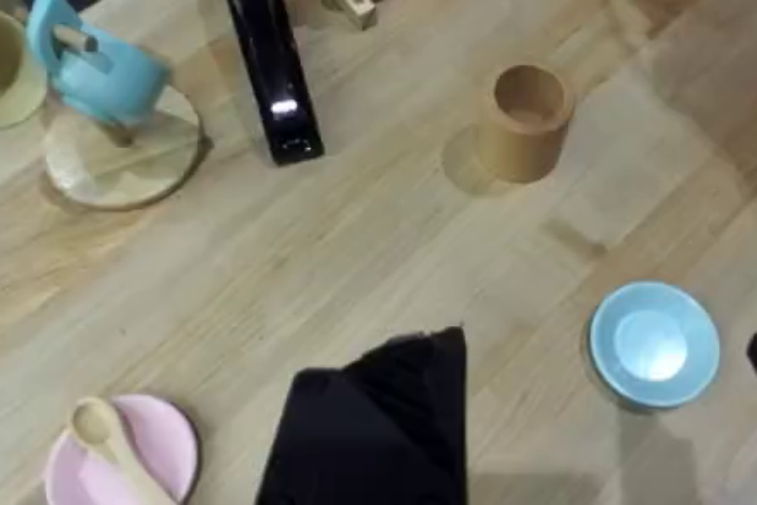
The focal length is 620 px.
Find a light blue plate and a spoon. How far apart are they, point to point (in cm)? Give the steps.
Light blue plate: at (653, 328), depth ~ 39.2 cm
Spoon: at (96, 426), depth ~ 34.3 cm
Difference across the image ~ 32.4 cm
Depth difference = 39.2 - 34.3 = 4.9 cm
Distance = sqrt(difference across the image**2 + depth difference**2) = sqrt(32.4**2 + 4.9**2) = 32.8 cm
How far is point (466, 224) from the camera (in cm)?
41.6
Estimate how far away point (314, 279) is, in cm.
39.7
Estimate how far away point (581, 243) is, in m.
0.42
